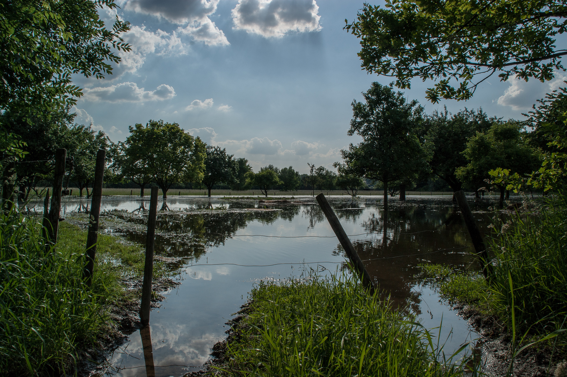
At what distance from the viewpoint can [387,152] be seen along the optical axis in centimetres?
2397

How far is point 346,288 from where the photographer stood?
3.65m

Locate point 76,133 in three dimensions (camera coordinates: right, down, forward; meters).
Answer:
(-17.99, -4.75, 23.11)

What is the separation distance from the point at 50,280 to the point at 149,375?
5.49ft

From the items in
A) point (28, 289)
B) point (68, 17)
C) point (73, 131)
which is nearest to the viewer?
point (28, 289)

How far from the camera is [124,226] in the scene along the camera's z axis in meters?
14.0

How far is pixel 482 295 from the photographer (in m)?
4.31

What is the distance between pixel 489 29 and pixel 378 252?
22.4ft

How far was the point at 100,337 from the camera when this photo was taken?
12.1 ft

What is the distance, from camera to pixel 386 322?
2777 mm

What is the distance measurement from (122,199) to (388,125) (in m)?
35.8

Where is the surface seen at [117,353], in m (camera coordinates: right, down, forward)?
(-2.22, 2.22, 3.57)

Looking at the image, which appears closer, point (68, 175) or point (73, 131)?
point (68, 175)

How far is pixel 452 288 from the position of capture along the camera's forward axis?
5402 mm

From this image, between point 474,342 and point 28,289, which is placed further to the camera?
point 474,342

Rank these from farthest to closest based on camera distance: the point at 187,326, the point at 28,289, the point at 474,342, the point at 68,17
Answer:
the point at 68,17
the point at 187,326
the point at 474,342
the point at 28,289

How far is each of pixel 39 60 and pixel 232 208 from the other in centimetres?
2202

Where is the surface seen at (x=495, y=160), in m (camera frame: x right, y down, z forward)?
(19.00, -2.49, 23.88)

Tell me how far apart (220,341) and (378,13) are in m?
6.39

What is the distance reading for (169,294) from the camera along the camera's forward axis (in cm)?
568

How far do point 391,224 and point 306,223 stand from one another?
529cm

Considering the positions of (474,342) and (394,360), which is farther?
(474,342)

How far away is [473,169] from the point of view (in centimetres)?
2577
